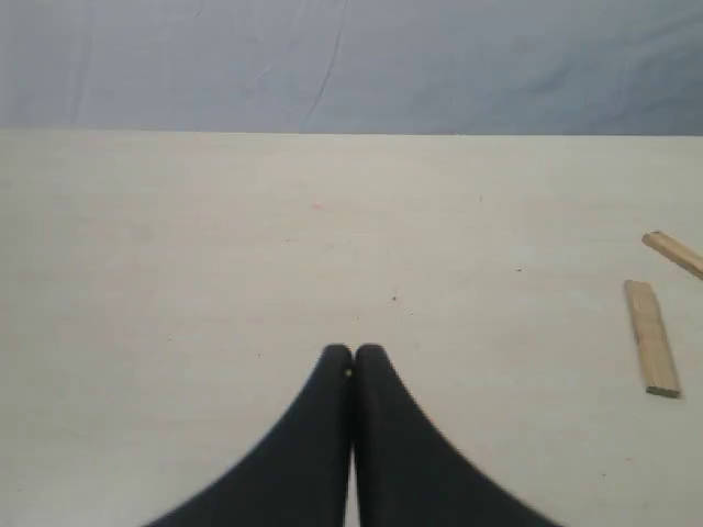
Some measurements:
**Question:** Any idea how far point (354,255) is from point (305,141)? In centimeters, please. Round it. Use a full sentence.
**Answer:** A string stretched from point (354,255) to point (305,141) would measure 24 centimeters.

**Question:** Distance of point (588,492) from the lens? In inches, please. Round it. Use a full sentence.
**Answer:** Relative to the camera, point (588,492) sits at a depth of 11 inches.

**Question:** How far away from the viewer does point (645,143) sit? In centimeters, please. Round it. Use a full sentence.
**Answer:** From where the picture was taken, point (645,143) is about 66 centimeters away.

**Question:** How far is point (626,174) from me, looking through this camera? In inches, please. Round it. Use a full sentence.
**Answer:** Seen from the camera, point (626,174) lies at a depth of 23 inches.

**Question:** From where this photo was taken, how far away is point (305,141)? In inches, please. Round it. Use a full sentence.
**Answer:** Looking through the camera, point (305,141) is about 26 inches away.

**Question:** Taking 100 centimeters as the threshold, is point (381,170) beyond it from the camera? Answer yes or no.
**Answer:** No.

